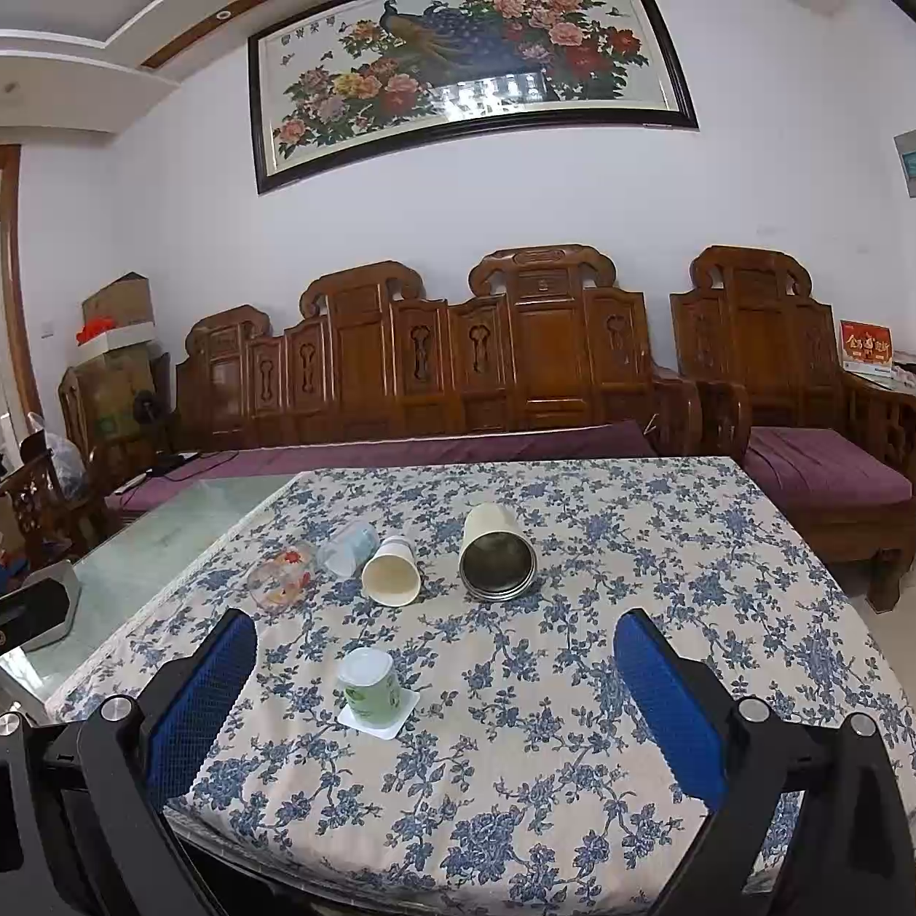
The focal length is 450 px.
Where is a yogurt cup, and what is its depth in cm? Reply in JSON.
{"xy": [373, 683], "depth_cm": 34.4}
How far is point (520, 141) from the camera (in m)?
1.250
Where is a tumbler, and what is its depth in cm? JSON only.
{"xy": [496, 555], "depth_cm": 54.3}
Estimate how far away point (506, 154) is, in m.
1.286
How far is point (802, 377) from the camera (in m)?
1.171
